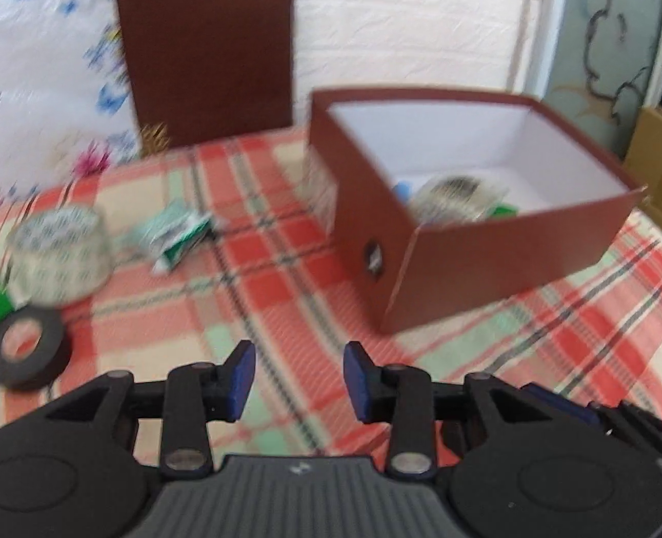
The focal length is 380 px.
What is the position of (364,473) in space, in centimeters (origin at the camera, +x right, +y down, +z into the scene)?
(0.6, 3.5, 5.9)

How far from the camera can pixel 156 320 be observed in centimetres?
24.5

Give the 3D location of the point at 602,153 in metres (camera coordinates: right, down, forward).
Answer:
(0.274, -0.111, 0.299)

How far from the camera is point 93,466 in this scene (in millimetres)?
50

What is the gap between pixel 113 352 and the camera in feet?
0.726

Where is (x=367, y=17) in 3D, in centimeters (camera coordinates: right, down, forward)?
(5.7, -33.9, 43.7)

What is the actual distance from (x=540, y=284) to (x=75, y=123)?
1.621 ft

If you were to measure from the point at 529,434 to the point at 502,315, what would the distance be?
0.751ft

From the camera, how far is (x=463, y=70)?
0.568m

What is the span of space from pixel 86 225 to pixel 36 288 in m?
0.062

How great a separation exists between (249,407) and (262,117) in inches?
14.20

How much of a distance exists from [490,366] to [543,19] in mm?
681

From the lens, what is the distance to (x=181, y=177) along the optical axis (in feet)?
1.184

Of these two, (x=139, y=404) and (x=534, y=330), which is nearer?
(x=139, y=404)

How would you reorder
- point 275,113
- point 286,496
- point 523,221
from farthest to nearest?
point 275,113 > point 523,221 > point 286,496

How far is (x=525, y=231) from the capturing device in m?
0.211

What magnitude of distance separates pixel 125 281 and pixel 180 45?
0.263 meters

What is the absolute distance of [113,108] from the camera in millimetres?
346

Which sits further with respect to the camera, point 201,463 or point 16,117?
point 16,117

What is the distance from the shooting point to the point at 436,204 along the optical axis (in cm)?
29.9

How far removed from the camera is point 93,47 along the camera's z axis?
0.956ft

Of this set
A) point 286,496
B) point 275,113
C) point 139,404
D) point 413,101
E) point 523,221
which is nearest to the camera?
point 286,496
